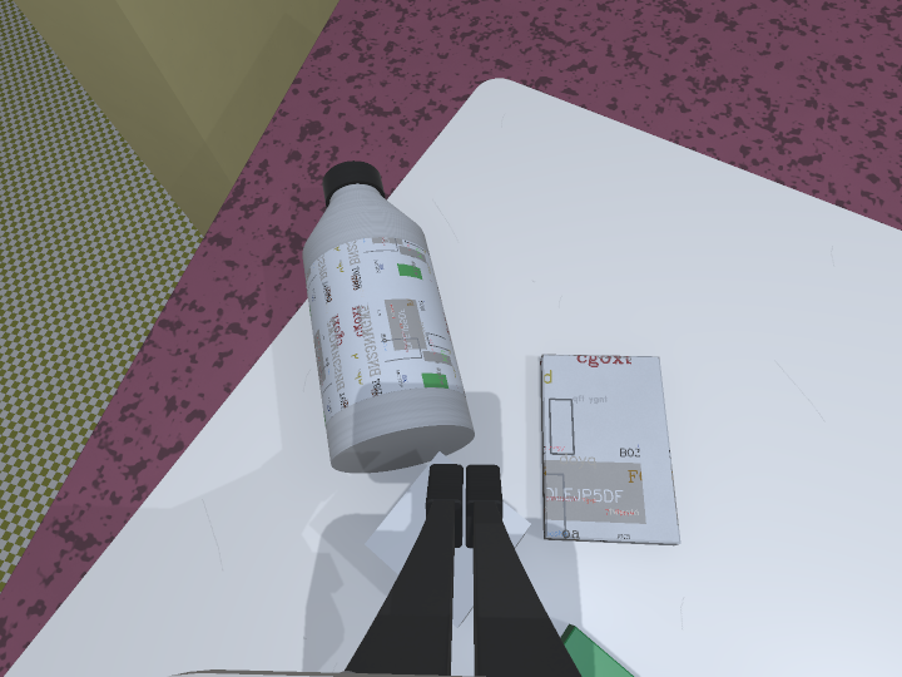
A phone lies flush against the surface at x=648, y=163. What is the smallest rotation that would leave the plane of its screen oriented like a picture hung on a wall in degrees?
90
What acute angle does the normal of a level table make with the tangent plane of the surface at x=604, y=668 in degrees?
90
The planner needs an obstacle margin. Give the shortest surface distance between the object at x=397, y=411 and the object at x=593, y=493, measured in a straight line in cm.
3.3
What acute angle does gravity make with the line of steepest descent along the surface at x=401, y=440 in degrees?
0
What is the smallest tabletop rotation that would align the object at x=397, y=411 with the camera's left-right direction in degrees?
77
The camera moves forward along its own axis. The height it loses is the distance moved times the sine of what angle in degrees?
65
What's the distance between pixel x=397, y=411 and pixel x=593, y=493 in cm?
9.2
